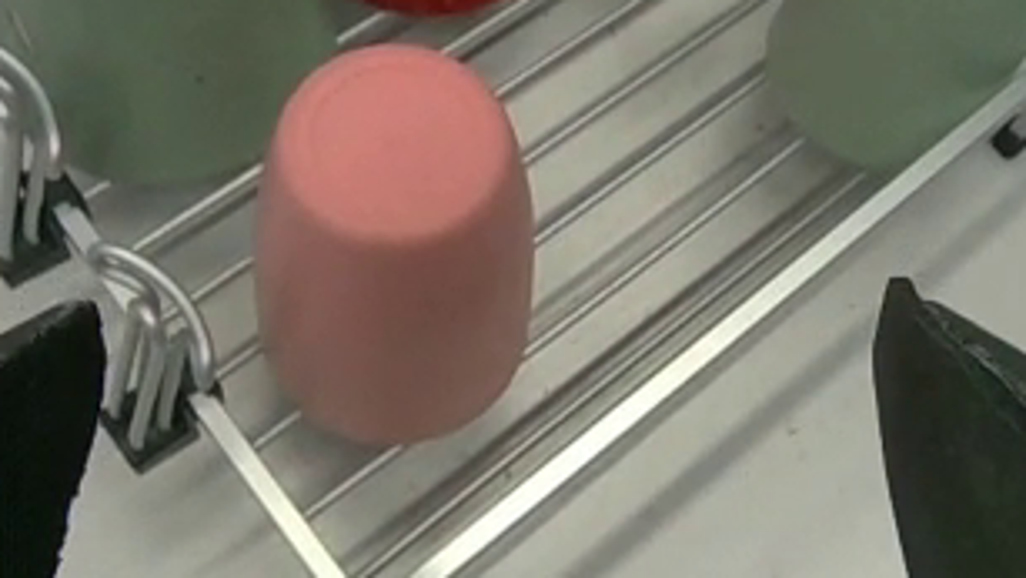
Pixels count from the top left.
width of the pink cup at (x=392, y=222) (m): 0.065
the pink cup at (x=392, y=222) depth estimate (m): 0.280
